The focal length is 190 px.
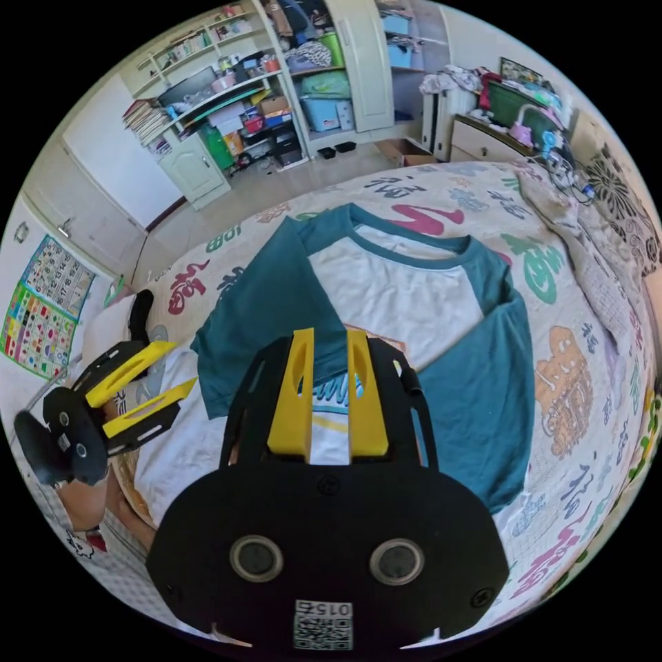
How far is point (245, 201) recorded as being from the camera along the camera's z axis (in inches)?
44.26

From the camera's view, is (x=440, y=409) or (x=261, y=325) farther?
(x=261, y=325)

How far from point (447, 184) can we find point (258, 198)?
1.276 m

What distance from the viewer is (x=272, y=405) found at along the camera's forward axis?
0.234ft

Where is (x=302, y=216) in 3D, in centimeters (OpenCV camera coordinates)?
(-5.1, -20.9, 30.1)

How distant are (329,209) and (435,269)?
20.4 cm

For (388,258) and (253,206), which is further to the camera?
(253,206)

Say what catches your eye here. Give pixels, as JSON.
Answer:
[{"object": "wall chart", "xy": [44, 303]}, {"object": "crumpled blanket", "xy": [587, 255]}, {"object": "shelves", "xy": [228, 102]}, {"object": "dark floral pillow", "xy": [624, 207]}]

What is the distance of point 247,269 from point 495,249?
1.216 ft

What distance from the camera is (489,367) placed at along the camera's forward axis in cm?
16.5

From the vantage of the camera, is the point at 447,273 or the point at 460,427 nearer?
the point at 460,427

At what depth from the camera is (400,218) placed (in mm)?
258

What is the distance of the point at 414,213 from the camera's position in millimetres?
259

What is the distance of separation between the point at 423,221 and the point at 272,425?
327 mm

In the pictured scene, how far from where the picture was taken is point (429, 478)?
0.044 m

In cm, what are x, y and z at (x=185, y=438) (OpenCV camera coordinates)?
(-19.3, 13.7, 19.1)

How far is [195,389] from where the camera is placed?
0.213 meters

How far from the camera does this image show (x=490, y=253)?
20.0 centimetres
